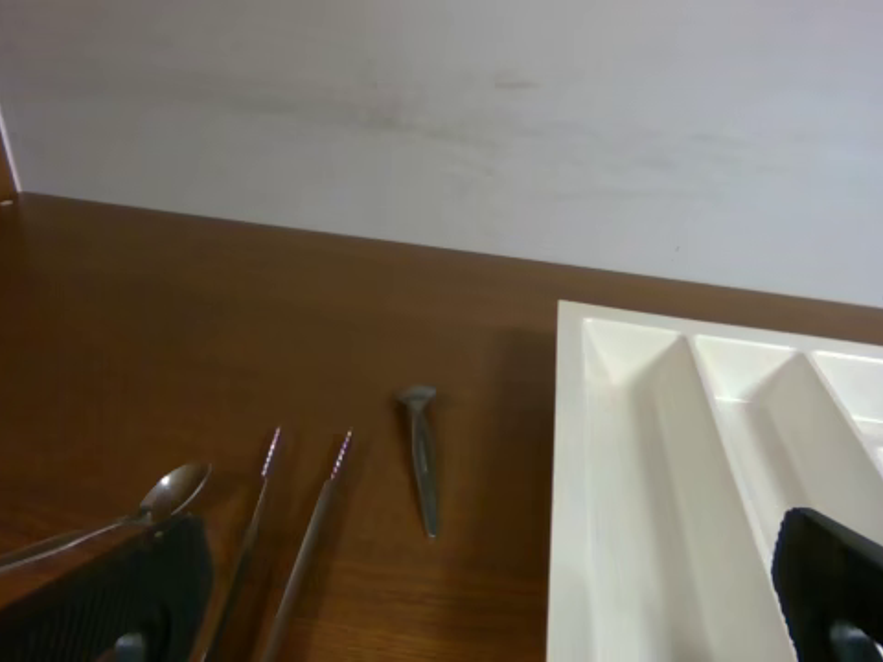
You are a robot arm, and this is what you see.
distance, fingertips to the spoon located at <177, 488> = 27.2 centimeters
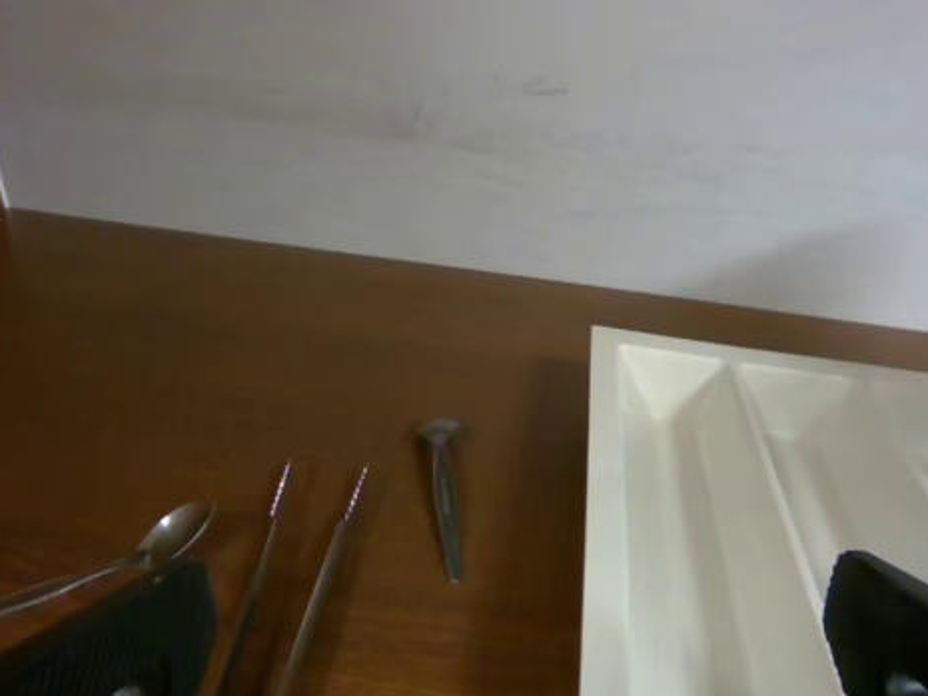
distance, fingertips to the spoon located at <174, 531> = 27.1 centimeters
